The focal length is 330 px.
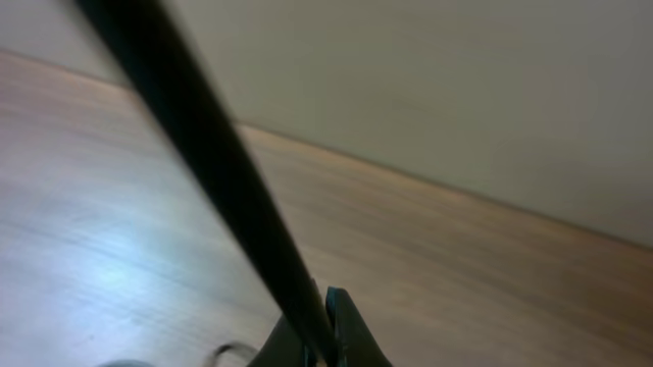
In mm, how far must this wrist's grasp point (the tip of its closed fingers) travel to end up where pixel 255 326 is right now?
271

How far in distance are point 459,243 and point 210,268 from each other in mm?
287

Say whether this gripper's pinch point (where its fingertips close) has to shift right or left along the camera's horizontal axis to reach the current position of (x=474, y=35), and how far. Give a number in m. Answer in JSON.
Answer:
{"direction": "right", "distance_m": 0.127}

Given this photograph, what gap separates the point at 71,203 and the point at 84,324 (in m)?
0.15

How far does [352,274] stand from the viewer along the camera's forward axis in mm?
366

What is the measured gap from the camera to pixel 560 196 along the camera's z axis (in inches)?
15.00

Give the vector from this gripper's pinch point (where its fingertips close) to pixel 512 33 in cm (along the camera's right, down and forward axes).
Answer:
(15.2, -15.4, 16.7)

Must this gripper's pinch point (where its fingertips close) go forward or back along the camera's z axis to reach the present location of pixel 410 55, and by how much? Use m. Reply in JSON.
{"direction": "forward", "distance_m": 0.214}

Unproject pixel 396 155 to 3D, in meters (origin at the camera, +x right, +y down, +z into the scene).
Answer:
(0.094, -0.035, 0.426)

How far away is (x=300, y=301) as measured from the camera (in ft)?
0.22

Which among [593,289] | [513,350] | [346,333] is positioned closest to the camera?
[346,333]

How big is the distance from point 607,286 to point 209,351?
17.09 inches

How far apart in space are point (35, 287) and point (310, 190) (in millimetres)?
314

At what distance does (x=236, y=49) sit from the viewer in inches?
14.87

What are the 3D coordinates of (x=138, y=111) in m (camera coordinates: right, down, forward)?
(-0.273, -0.105, 0.486)

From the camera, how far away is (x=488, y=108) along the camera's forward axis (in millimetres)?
324

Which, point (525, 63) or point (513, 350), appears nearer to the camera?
point (525, 63)

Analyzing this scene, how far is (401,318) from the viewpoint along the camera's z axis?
34.2 centimetres

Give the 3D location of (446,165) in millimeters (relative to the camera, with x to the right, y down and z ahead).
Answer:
(152, -21, 408)

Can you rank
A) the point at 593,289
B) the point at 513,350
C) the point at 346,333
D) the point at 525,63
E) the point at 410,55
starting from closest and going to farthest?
the point at 346,333, the point at 525,63, the point at 410,55, the point at 513,350, the point at 593,289

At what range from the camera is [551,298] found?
0.36 m

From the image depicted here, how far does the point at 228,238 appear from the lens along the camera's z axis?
1.259ft

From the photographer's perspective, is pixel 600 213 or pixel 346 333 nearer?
pixel 346 333

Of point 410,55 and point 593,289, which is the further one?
point 593,289

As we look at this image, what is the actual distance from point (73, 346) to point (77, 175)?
0.21 metres

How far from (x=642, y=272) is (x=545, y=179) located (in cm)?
15.8

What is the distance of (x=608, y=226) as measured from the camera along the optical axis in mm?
392
